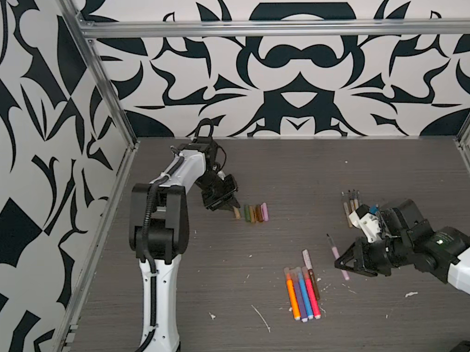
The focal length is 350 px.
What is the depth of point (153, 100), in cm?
114.4
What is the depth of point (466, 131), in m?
1.23
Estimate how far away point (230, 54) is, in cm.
103.5
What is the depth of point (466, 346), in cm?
68.3
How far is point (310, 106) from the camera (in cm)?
117.1
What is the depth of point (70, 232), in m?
0.94
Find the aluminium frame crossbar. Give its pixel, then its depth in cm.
(238, 27), 97.2 cm
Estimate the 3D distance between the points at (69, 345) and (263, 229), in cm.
54.3
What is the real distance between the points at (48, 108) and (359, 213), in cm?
76.8
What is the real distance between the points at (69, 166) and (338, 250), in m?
0.74
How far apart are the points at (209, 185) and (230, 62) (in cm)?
39.8
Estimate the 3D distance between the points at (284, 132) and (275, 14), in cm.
42.1
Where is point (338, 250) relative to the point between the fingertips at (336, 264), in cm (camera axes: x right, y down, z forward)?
0.5, -2.8, 1.4
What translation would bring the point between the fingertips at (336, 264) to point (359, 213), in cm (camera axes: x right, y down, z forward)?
4.6, -11.6, -1.2
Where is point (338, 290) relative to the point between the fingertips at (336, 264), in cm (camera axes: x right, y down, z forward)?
2.2, 9.7, 12.3
